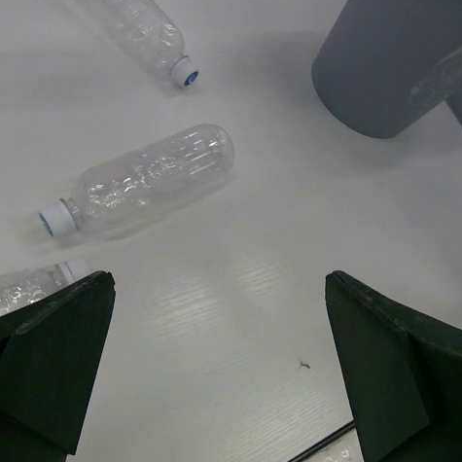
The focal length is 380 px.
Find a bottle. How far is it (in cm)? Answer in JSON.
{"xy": [119, 194], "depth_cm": 35.2}
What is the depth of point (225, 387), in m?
0.370
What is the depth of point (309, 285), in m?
0.451
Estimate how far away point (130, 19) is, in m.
0.499
